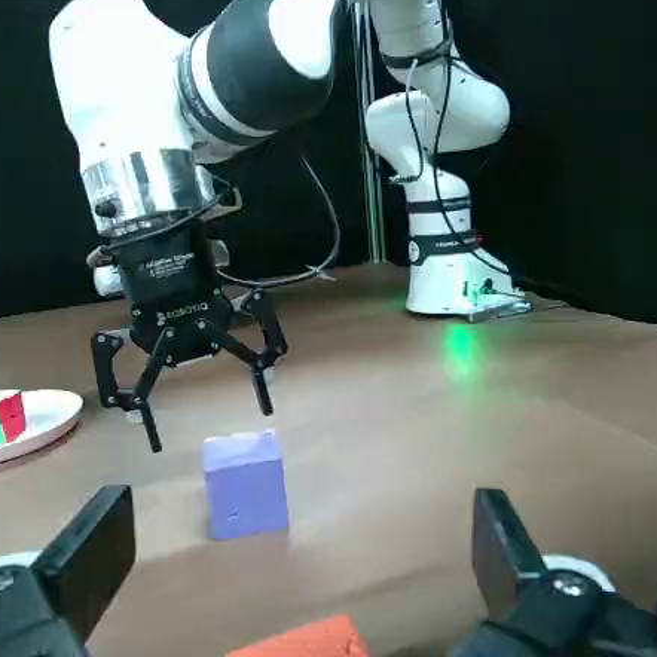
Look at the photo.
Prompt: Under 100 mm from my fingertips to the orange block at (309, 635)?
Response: no

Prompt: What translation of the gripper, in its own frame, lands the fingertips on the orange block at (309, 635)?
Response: left: 6 mm / down: 114 mm / forward: 96 mm

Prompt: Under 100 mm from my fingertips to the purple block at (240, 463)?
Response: no

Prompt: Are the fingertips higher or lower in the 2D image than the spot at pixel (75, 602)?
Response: higher

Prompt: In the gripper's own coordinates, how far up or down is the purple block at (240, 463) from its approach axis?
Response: down: 101 mm

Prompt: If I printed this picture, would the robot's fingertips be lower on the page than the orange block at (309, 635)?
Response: no

